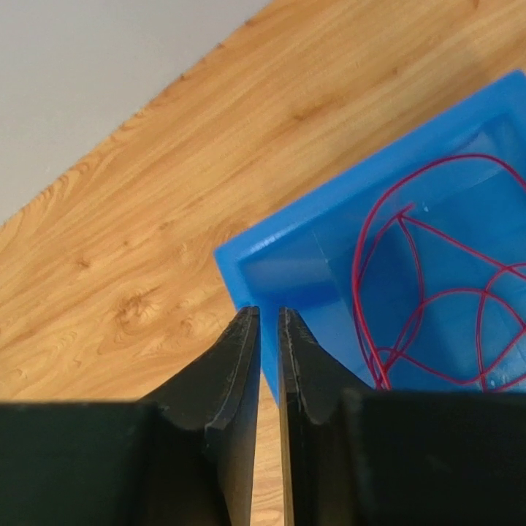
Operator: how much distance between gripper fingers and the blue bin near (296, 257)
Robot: 4.0 in
